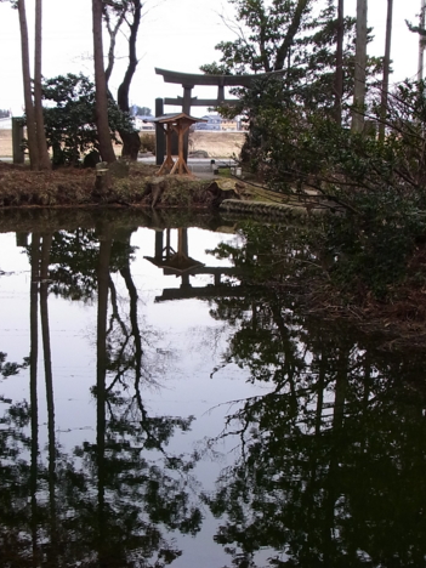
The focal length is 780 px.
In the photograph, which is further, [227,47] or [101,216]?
[227,47]

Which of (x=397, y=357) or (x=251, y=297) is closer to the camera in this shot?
(x=397, y=357)

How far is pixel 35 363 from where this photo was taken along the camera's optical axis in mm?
6954

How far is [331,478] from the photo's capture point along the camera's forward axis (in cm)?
476

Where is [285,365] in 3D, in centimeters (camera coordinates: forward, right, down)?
(720, 67, 76)

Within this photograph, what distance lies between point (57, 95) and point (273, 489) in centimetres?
2219

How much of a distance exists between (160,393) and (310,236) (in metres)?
4.22

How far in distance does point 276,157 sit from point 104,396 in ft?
13.9

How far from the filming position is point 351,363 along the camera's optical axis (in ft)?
23.4

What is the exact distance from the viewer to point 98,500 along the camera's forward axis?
4.27 meters

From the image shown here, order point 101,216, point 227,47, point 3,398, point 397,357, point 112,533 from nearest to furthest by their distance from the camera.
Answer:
point 112,533 < point 3,398 < point 397,357 < point 101,216 < point 227,47

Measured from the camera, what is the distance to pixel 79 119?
79.4 ft

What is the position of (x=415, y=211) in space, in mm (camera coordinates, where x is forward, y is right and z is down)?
(8087, 2057, -729)

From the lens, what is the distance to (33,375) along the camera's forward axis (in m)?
6.59

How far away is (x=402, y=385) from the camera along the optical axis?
254 inches

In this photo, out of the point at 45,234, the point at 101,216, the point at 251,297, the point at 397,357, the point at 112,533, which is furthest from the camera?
the point at 101,216

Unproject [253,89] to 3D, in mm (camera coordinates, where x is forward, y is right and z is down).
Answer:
(23484, 1171, -5757)

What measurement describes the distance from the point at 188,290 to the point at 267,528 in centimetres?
695

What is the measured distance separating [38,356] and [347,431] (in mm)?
3099

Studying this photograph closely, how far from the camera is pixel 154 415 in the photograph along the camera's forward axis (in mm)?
5765

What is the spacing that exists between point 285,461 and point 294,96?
19949 millimetres

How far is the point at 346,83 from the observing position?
24011mm

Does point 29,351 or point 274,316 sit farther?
point 274,316
